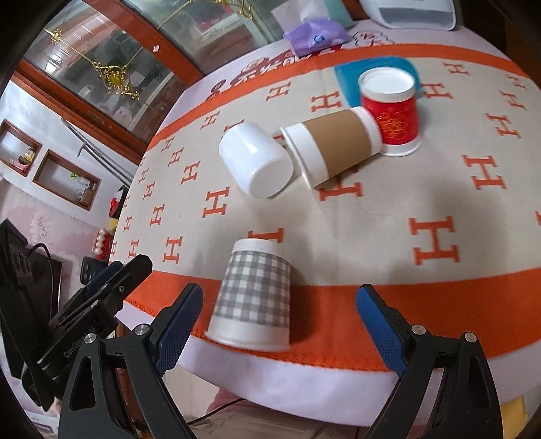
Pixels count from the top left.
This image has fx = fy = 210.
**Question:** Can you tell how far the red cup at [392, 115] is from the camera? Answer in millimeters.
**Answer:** 145 millimeters.

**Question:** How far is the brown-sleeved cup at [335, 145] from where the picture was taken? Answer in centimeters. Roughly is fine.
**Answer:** 16 centimeters.

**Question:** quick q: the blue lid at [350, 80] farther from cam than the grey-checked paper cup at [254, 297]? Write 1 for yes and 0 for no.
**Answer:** 1

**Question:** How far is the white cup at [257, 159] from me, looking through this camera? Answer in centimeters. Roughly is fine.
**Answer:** 20 centimeters.

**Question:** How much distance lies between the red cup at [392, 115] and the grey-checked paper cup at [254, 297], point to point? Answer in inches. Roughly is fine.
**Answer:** 8 inches.

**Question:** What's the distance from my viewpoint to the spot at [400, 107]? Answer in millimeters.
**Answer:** 135 millimeters.

